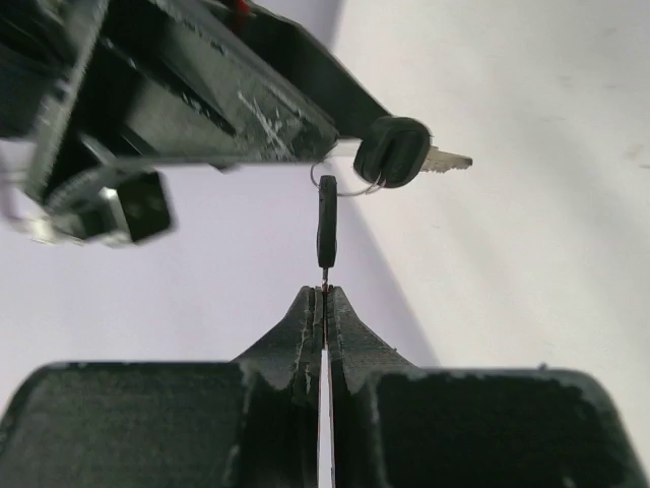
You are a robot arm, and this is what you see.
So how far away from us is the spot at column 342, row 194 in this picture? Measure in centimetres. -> 80.9 centimetres
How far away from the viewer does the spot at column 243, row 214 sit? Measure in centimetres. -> 80.9 centimetres
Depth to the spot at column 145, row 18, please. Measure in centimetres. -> 12.7 centimetres
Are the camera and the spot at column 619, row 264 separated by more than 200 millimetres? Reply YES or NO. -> YES
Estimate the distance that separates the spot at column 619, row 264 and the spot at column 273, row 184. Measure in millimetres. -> 641 millimetres
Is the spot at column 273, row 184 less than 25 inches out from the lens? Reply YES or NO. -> NO
